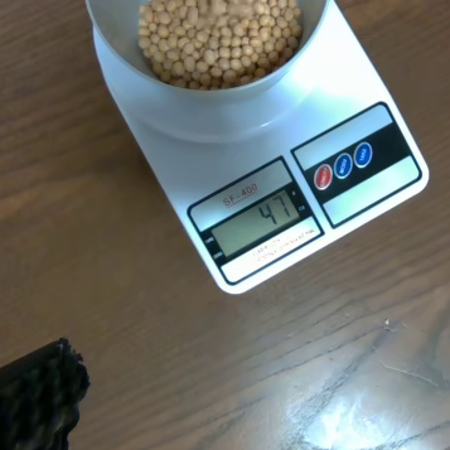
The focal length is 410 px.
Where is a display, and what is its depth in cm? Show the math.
Location: (274, 212)
Endpoints: (219, 243), (291, 203)
Apparent size = sqrt((291 - 219)**2 + (243 - 203)**2) = 82 px
Actual size ~ 5.1 cm
Depth = focal length * actual size / apparent size = 410 * 5.1 / 82 = 25.5 cm
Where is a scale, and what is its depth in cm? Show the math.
Location: (285, 159)
Endpoints: (146, 157), (356, 41)
Apparent size = sqrt((356 - 146)**2 + (157 - 41)**2) = 240 px
Actual size ~ 14.9 cm
Depth = focal length * actual size / apparent size = 410 * 14.9 / 240 = 25.5 cm
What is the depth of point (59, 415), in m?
0.088
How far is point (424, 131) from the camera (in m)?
0.276
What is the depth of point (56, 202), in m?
0.266
